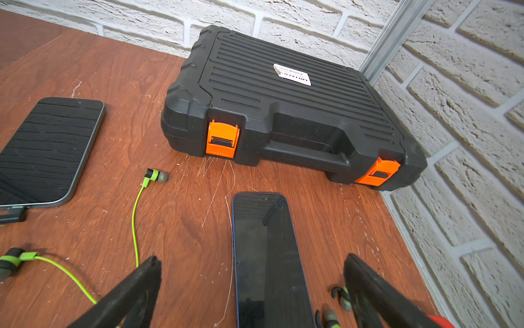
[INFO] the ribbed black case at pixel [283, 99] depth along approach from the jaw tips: 19 centimetres.
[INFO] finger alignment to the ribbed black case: 4 centimetres to the right; 5 centimetres up.
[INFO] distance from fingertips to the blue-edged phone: 10 centimetres.
